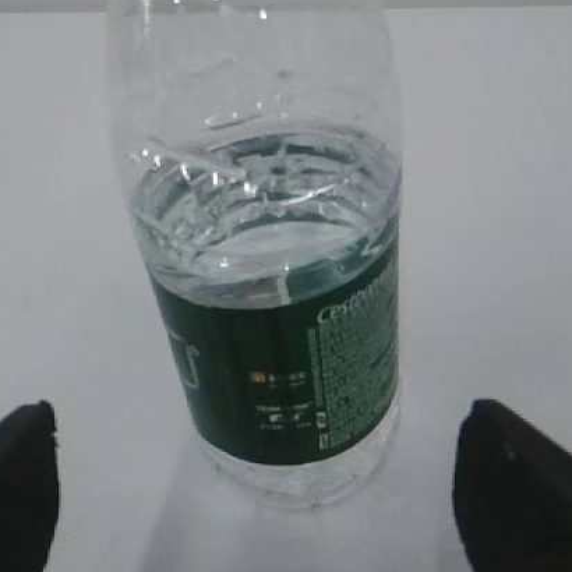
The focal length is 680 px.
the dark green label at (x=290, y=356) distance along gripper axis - 25 mm
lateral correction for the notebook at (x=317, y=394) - notebook not found
